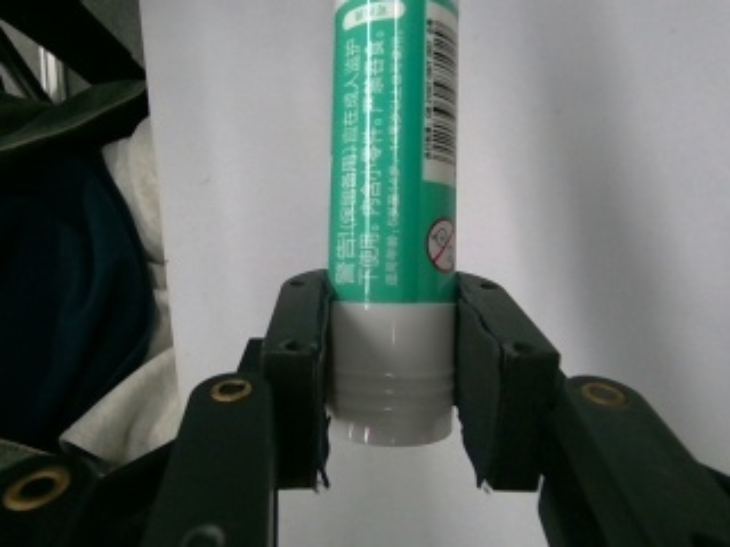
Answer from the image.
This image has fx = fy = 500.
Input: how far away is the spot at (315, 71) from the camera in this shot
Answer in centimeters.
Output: 22 cm
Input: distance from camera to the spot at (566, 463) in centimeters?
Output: 7 cm
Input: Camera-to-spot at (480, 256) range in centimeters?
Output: 19 cm
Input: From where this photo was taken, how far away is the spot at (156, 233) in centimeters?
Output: 36 cm
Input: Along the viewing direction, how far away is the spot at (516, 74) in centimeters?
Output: 19 cm
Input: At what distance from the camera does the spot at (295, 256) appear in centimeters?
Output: 22 cm
